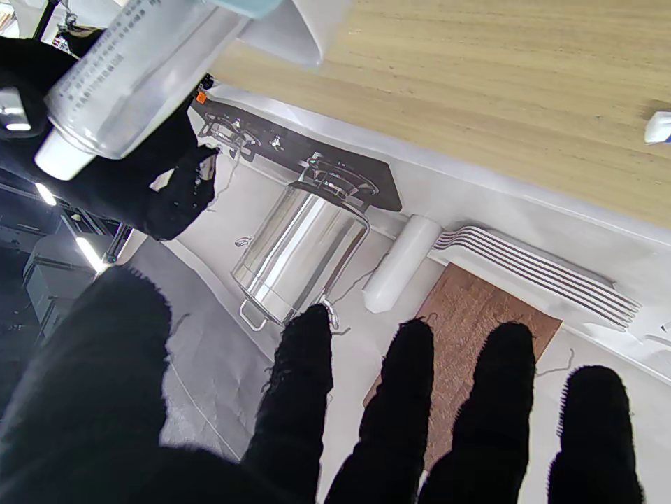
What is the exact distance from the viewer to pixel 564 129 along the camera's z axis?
0.332m

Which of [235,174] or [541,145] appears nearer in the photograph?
[541,145]

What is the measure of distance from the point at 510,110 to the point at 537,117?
0.087 ft

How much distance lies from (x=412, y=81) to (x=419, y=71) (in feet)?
0.099

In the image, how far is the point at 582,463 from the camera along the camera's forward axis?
0.328 feet

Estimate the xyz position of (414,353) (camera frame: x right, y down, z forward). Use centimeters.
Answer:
(2.4, 3.0, 11.1)

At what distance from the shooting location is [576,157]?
1.205 feet

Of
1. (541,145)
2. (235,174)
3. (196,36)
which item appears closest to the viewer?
(196,36)

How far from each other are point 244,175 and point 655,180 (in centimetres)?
74.7

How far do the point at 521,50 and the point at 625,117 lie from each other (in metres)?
0.091

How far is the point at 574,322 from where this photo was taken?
1.527 ft

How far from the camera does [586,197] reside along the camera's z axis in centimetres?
43.8

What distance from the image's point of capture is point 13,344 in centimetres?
354.4

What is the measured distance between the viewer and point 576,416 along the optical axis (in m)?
0.110

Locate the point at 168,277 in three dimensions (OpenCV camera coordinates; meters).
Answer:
(-0.380, 0.060, 0.892)

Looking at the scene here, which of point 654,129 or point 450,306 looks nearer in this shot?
point 654,129

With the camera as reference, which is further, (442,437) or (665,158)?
(442,437)

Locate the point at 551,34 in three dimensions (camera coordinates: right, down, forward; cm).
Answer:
(13.6, -13.6, 23.7)

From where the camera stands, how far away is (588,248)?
18.07 inches

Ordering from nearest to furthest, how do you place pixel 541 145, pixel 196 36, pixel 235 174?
pixel 196 36 → pixel 541 145 → pixel 235 174

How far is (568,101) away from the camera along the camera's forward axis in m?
0.292

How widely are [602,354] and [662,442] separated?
10.5 cm

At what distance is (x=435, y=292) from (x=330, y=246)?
7.38 inches
